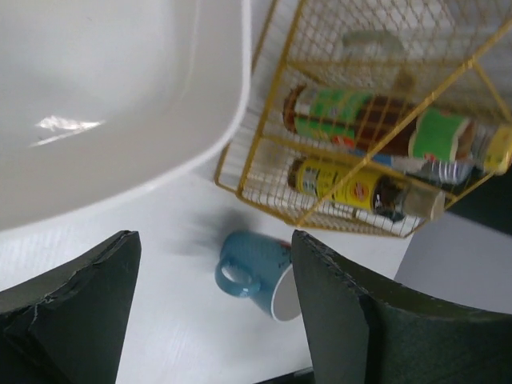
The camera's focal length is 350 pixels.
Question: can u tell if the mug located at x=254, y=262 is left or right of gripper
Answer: Right, that's it.

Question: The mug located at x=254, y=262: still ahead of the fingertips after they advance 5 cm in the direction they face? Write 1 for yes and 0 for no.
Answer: 1

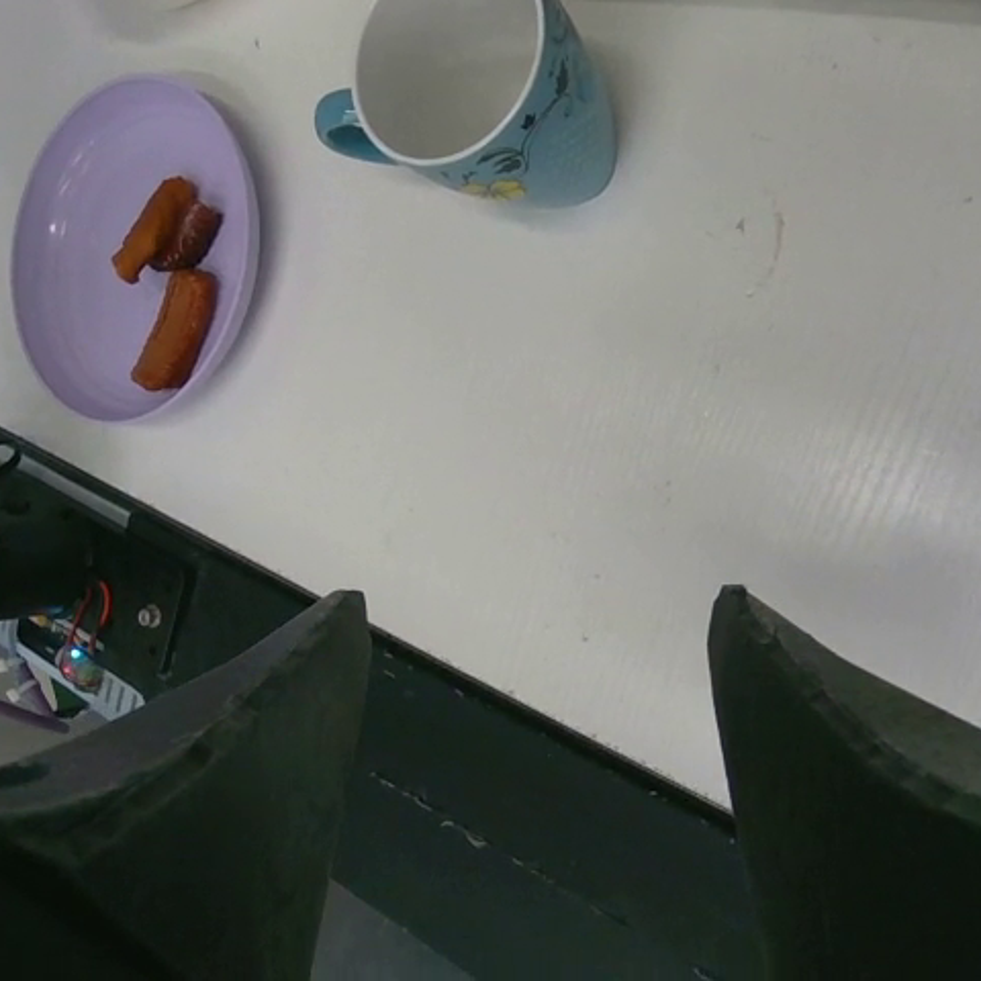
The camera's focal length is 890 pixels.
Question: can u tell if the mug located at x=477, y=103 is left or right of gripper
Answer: Left, that's it.

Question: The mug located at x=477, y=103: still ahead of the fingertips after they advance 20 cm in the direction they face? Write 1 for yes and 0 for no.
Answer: 1

